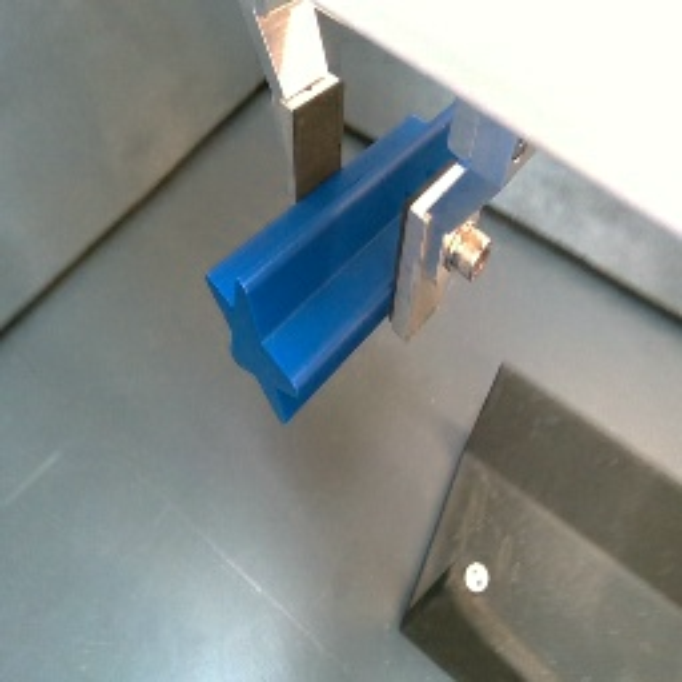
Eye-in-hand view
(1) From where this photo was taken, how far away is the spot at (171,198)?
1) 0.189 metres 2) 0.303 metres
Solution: 2) 0.303 metres
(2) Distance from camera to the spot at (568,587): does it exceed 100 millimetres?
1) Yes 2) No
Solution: 1) Yes
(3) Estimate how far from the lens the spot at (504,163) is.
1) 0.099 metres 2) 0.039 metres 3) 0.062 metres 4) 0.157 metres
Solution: 1) 0.099 metres
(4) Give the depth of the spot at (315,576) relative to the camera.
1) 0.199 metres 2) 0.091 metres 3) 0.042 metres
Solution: 1) 0.199 metres
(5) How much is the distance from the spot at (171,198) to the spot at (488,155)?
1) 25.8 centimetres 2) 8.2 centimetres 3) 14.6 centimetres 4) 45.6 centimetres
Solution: 1) 25.8 centimetres
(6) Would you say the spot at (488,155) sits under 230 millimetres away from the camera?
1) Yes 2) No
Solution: 1) Yes
